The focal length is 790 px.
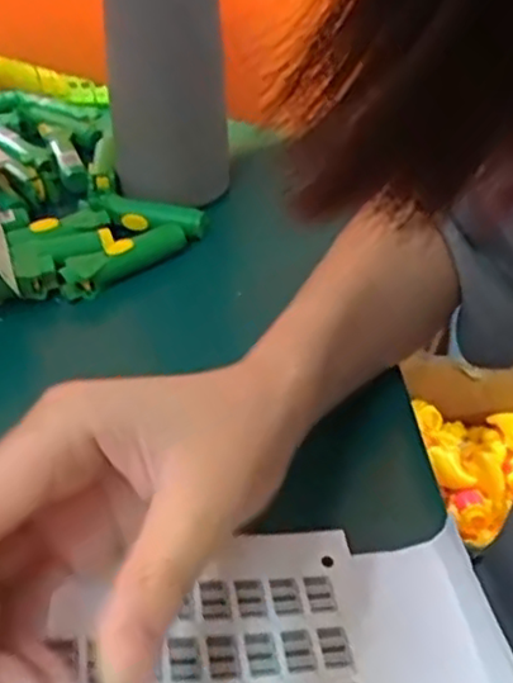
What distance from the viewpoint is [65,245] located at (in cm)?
45.5

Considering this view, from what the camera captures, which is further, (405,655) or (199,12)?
(199,12)

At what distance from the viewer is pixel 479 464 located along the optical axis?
36.61 inches

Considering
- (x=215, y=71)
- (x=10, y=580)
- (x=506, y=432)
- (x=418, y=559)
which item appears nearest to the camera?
(x=10, y=580)

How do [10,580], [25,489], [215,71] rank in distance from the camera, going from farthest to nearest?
[215,71] → [10,580] → [25,489]

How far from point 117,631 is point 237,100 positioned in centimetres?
40.2

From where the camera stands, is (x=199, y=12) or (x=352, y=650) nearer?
(x=352, y=650)

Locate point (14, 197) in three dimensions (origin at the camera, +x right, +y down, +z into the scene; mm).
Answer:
(-154, -92, 499)

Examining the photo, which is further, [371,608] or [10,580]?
[371,608]

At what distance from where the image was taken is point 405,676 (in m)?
0.273

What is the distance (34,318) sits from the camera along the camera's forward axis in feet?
1.425

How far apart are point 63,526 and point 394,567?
0.132 meters

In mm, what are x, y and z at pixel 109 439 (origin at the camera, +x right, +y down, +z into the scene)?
(-41, 27, 226)

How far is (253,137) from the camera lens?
543 mm

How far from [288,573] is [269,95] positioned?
357 millimetres

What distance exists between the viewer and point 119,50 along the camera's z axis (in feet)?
1.489

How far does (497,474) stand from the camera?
3.042 ft

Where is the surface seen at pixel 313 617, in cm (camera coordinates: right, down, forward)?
(2.0, 9.6, 28.5)

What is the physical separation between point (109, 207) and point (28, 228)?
0.051 metres

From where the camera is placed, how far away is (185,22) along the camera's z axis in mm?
461

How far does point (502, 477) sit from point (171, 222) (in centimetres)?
60.8

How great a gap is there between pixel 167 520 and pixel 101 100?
1.700 ft

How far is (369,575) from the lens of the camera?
0.303 m
